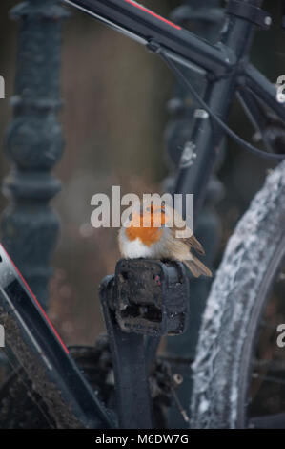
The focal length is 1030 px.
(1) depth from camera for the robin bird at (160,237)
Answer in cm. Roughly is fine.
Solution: The depth is 122 cm.
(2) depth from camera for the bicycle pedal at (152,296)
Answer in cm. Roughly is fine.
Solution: The depth is 121 cm.
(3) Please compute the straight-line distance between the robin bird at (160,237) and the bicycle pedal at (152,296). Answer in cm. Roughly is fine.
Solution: About 7 cm, straight-line.
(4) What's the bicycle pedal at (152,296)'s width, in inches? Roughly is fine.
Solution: Best guess: 4 in.
